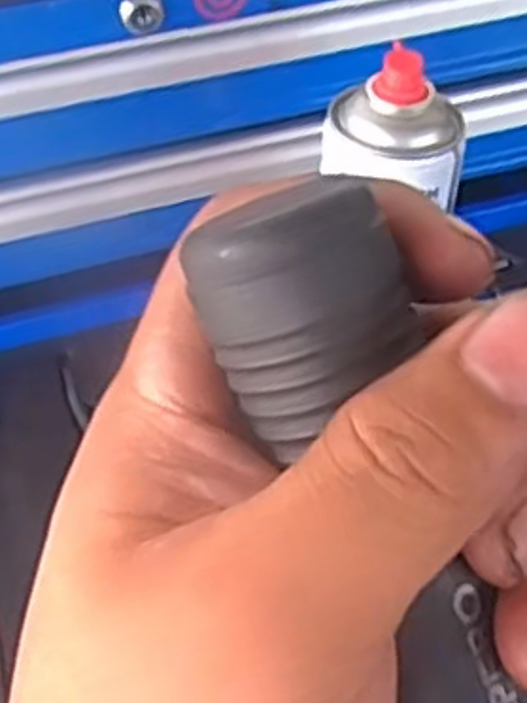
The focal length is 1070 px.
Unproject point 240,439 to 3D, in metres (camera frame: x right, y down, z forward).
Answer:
(-0.003, 0.013, 0.158)

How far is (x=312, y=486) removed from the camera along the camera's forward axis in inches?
5.35

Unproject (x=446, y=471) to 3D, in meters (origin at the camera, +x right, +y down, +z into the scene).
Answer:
(0.023, 0.015, 0.134)

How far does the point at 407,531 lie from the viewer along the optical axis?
13.3 centimetres

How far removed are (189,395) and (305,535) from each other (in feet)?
0.118

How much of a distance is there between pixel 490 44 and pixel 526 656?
0.563 meters

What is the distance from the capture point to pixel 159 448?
0.156m

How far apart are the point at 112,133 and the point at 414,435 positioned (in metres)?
0.611

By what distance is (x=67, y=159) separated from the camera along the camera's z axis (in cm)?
71.2

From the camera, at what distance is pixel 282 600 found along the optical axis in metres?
0.131

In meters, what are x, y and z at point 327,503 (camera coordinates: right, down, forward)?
(0.008, 0.019, 0.134)

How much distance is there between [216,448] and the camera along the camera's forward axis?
15.6cm

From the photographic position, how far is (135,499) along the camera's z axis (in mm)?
151

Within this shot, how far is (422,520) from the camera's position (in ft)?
0.439

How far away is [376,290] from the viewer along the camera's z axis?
15.2cm
